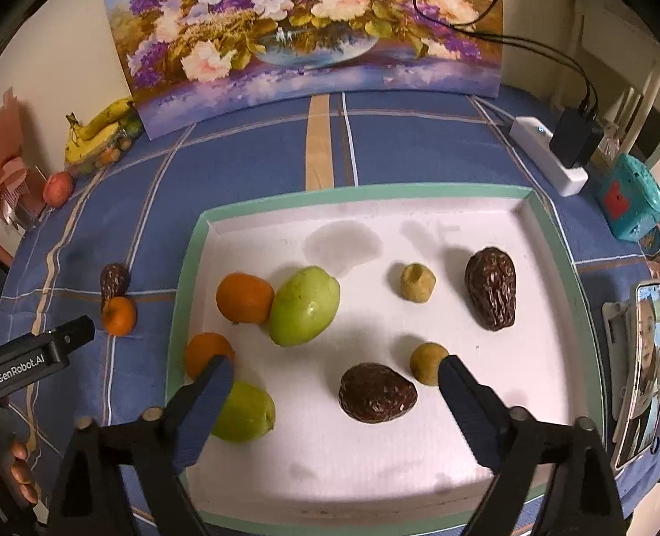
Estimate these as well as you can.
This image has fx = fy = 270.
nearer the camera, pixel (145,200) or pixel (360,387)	pixel (360,387)
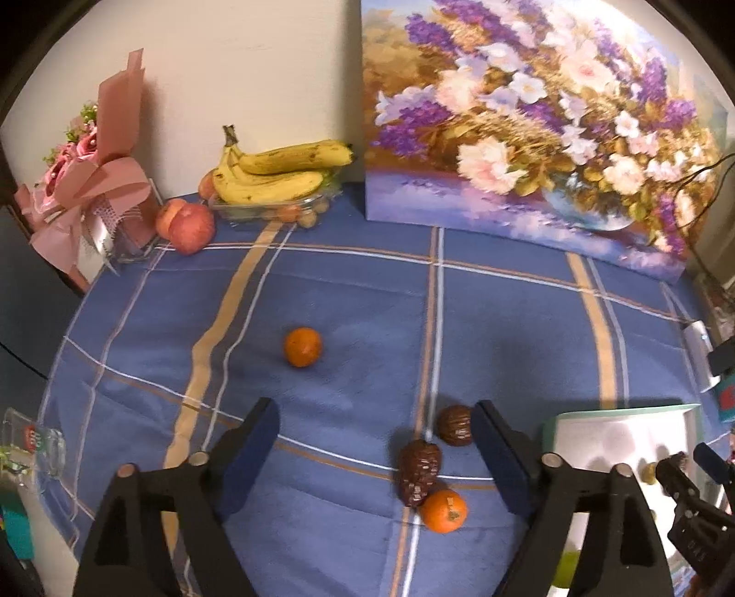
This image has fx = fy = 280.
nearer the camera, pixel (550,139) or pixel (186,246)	pixel (550,139)
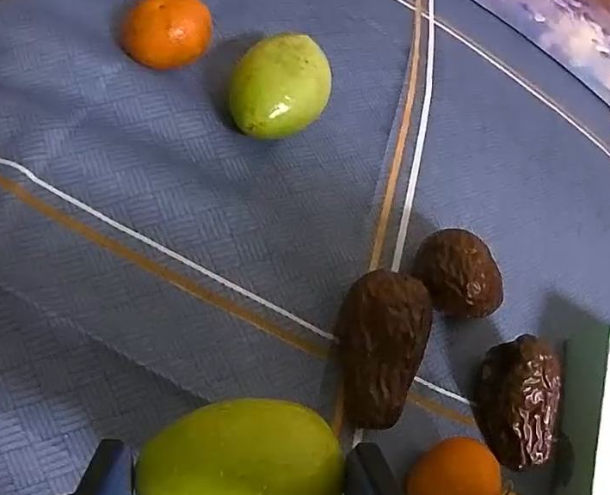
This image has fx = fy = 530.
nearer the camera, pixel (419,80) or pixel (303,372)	pixel (303,372)
